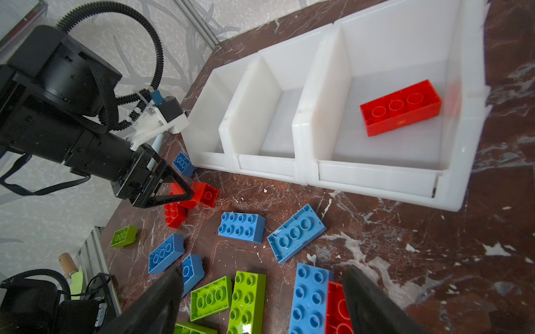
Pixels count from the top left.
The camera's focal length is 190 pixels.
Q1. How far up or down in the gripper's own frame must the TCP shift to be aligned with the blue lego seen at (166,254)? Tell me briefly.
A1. Move 17.3 cm down.

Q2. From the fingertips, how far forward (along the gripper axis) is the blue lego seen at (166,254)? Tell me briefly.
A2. Roughly 16.0 cm ahead of the tips.

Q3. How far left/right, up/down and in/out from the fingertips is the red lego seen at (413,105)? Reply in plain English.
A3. About 15.6 cm to the right, 5.6 cm up and 13.2 cm forward.

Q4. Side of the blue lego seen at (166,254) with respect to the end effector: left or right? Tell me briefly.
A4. Left.

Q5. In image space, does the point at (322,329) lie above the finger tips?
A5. No.

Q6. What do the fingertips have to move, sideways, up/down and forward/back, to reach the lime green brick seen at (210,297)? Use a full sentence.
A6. You'd move 6.2 cm to the left, 16.2 cm down and 8.7 cm forward.

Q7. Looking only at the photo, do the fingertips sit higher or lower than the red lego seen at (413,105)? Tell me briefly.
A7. The fingertips are lower in the photo.

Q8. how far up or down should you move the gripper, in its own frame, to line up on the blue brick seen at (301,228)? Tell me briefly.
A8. It's 6.5 cm down in the gripper's frame.

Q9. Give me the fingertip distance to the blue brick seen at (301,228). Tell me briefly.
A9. Close to 12.8 cm.

